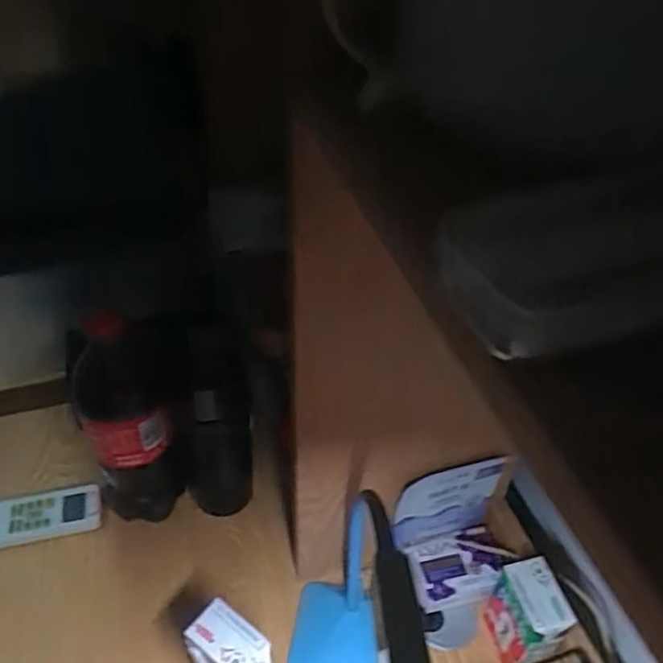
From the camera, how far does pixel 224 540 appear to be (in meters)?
0.727

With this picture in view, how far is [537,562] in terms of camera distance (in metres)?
0.597

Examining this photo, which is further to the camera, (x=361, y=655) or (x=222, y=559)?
(x=222, y=559)

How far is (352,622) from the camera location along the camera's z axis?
629 mm

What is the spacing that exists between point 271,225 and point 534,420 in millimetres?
512

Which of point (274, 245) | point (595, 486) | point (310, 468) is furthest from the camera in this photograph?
point (274, 245)

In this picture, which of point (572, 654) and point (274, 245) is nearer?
point (572, 654)

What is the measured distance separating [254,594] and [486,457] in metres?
0.294

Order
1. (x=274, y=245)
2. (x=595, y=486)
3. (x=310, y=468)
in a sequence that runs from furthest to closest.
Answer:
(x=274, y=245)
(x=310, y=468)
(x=595, y=486)

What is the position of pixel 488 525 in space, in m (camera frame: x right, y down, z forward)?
(0.175, 0.216, 0.711)

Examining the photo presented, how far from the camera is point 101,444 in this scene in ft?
2.039

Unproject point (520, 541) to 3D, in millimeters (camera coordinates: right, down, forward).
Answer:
(208, 231, 702)

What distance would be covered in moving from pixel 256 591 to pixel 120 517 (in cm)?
17.8

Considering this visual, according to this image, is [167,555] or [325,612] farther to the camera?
[167,555]

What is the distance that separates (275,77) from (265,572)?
0.544 meters

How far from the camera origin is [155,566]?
0.707m

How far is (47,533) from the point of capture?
2.352ft

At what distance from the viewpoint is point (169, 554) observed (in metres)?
0.715

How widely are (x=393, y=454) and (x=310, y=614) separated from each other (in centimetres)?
21.0

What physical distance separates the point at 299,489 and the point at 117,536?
0.276m

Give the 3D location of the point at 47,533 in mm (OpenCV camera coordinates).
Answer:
(-317, 226, 716)

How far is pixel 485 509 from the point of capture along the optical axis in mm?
695

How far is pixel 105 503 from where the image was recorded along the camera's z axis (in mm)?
747
